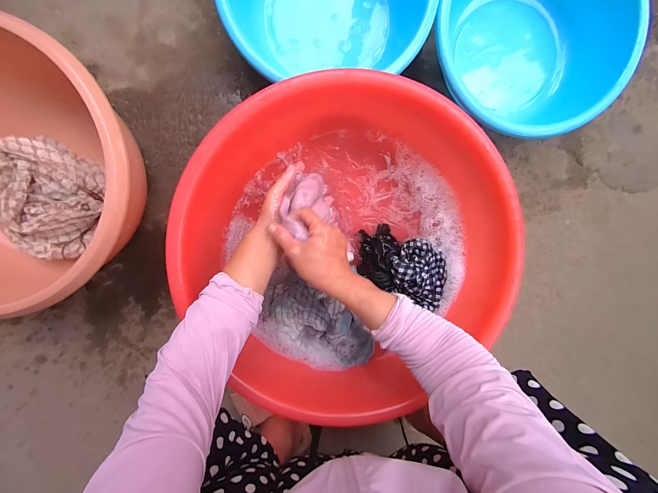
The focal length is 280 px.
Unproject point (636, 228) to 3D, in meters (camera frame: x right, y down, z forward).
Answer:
(0.687, -0.039, 0.632)

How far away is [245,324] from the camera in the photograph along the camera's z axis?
37.2 centimetres

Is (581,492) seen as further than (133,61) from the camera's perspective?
No

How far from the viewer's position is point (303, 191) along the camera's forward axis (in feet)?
1.421

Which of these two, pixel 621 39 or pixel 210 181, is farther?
pixel 621 39

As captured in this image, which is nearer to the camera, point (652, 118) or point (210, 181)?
point (210, 181)

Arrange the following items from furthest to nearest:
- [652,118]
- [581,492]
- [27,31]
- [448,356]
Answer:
[652,118] → [27,31] → [448,356] → [581,492]

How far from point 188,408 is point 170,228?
240mm

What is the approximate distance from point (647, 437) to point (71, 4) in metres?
1.612

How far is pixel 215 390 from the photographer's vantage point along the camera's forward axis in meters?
0.327

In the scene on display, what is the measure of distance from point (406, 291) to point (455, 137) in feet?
0.904

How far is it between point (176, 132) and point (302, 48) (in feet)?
0.947

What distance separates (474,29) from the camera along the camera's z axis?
21.74 inches

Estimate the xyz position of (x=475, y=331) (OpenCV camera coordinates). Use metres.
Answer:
(0.248, 0.144, 0.478)

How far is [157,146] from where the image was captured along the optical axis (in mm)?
553

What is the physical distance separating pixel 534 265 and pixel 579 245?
11.5cm

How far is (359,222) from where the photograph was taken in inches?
21.47

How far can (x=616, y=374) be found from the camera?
69.1cm

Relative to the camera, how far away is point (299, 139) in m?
0.515

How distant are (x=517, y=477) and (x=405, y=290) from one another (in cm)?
32.0

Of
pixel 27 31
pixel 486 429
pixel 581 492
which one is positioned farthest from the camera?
pixel 27 31

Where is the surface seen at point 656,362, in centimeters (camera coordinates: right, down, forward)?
(80.4, 28.4, 69.4)

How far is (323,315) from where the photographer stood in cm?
52.5
